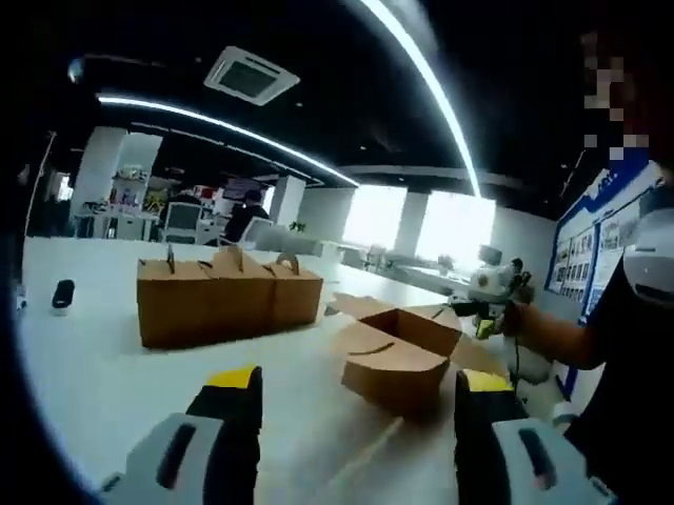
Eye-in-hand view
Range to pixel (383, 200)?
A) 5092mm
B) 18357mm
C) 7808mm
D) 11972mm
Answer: A
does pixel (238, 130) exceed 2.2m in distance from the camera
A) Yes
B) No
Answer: A
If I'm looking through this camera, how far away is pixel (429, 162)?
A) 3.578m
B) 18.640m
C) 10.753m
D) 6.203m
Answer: A
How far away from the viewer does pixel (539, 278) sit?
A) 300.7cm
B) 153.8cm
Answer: A
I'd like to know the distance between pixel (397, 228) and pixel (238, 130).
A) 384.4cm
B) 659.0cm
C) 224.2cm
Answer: A
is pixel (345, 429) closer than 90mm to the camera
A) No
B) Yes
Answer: A
